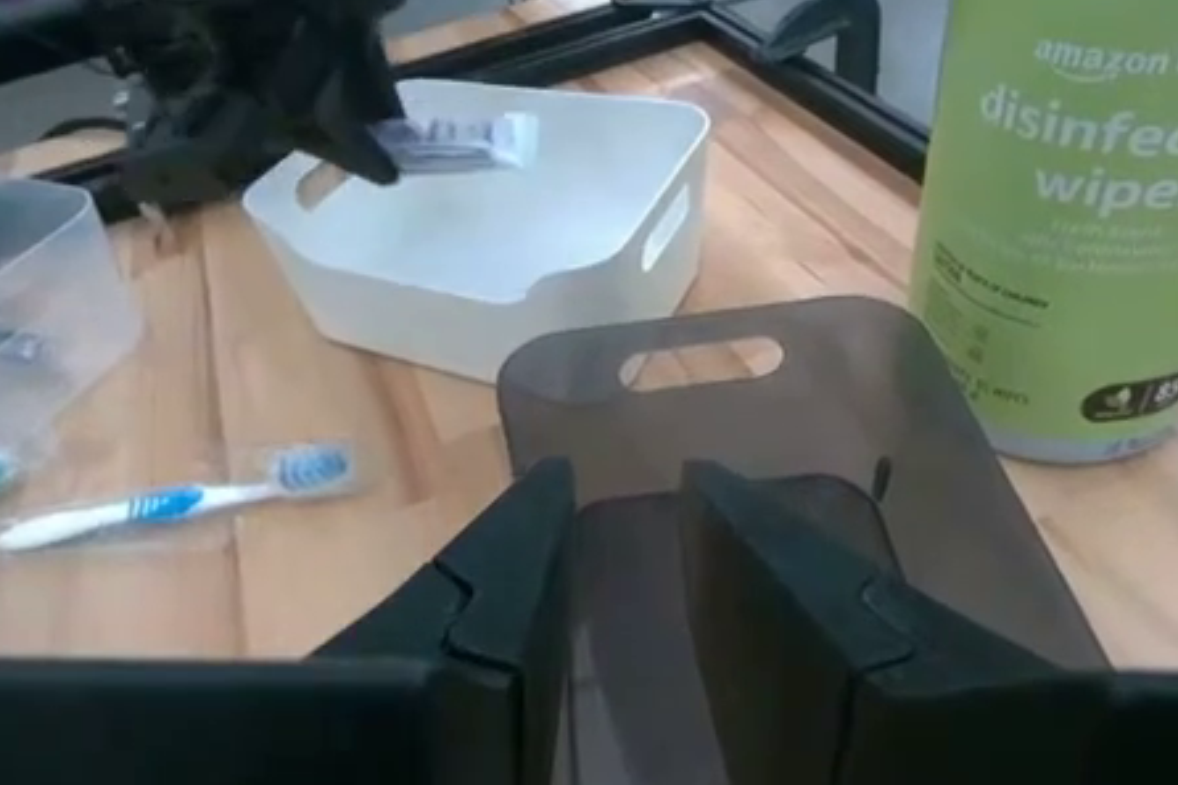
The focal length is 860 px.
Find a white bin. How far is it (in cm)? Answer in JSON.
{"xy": [452, 262], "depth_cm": 47.3}
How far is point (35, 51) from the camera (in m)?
0.782
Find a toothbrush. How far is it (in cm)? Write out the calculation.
Location: (312, 474)
Edge pixels: (15, 524), (348, 465)
Span in the image = √((348 − 15)² + (524 − 465)²) = 338 px
Physical span ≈ 15.1 cm
Distance = focal length × physical span / span in the image = 860 × 15.1 / 338 = 38.4 cm
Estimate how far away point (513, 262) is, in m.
0.465
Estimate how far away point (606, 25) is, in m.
0.674
